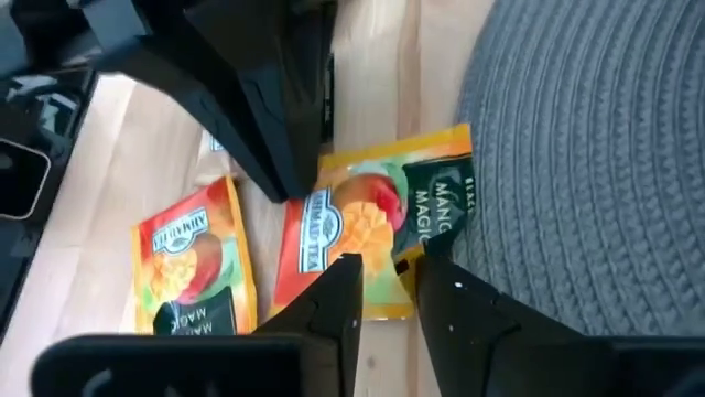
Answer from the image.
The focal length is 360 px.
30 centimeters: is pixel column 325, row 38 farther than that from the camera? no
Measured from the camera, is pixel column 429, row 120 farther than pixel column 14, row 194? no
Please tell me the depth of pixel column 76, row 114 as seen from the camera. approximately 24.6 centimeters
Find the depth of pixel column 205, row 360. approximately 3.6 centimeters
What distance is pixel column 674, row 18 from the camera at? approximately 11.4 centimeters
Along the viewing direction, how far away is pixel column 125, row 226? approximately 18.9 centimeters
